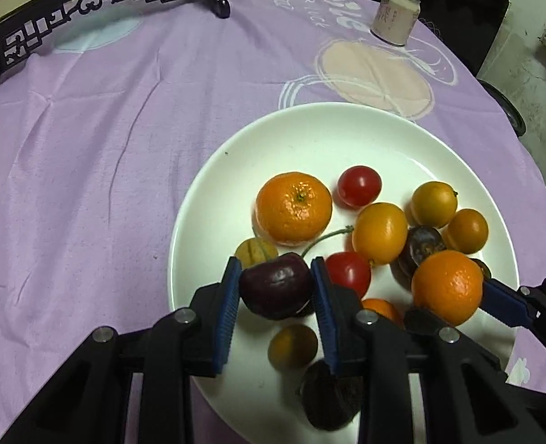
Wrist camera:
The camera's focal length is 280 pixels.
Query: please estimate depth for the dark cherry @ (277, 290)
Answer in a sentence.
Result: The distance from the camera to the dark cherry @ (277, 290) is 10.7 centimetres.
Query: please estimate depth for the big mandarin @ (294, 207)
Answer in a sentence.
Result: The distance from the camera to the big mandarin @ (294, 207) is 15.0 centimetres.
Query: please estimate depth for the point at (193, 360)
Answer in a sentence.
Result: The distance from the camera to the point at (193, 360) is 6.7 centimetres.
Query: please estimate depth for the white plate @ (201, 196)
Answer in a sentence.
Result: The distance from the camera to the white plate @ (201, 196) is 15.2 centimetres.
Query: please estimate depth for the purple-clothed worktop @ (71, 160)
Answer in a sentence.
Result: The distance from the camera to the purple-clothed worktop @ (71, 160) is 18.1 centimetres.
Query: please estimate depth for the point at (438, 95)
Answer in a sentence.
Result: The distance from the camera to the point at (438, 95) is 29.1 centimetres.
